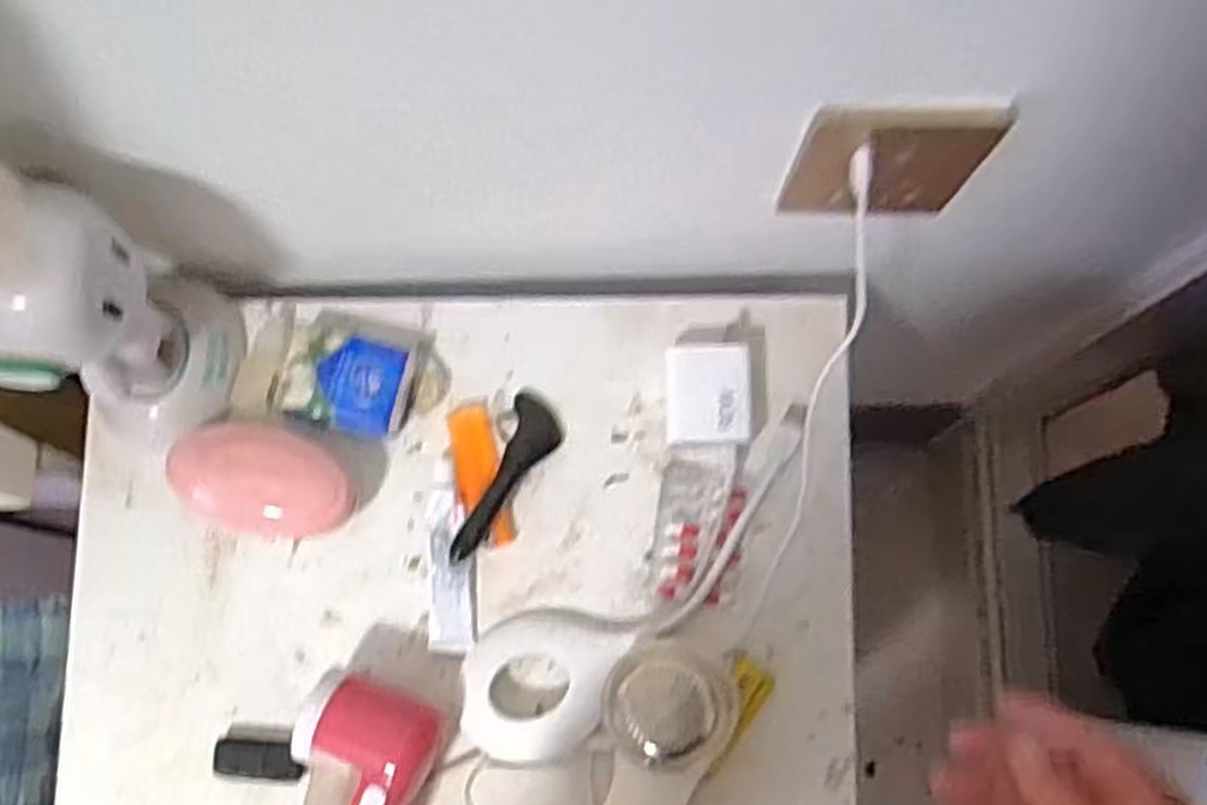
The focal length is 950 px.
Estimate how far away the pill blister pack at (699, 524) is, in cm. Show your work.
Edge pixels: (699, 446), (670, 607)
True size across the line of sight ≈ 9.4 cm
Size in pixels = √((699 − 670)² + (607 − 446)²) = 164 px
Depth = focal length × true size ÷ size in pixels = 950 × 9.4 ÷ 164 = 54.5 cm
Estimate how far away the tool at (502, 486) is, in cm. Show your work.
Edge pixels: (536, 392), (463, 561)
True size across the line of sight ≈ 10.9 cm
Size in pixels = √((536 − 463)² + (561 − 392)²) = 184 px
Depth = focal length × true size ÷ size in pixels = 950 × 10.9 ÷ 184 = 56.3 cm
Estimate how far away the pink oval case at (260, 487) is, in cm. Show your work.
Edge pixels: (167, 480), (352, 480)
True size across the line of sight ≈ 11.0 cm
Size in pixels = 352 − 167 = 185 px
Depth = focal length × true size ÷ size in pixels = 950 × 11.0 ÷ 185 = 56.5 cm
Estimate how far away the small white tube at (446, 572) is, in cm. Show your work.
Edge pixels: (448, 470), (448, 656)
True size across the line of sight ≈ 11.0 cm
Size in pixels = 656 − 470 = 186 px
Depth = focal length × true size ÷ size in pixels = 950 × 11.0 ÷ 186 = 56.2 cm
